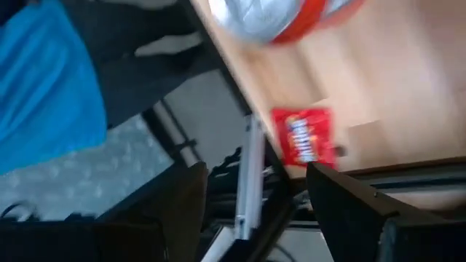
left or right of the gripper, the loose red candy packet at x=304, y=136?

right

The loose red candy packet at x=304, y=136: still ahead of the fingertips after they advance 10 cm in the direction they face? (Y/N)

Y

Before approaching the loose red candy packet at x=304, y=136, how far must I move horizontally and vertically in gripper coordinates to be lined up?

right by 6.8 cm and down by 4.8 cm

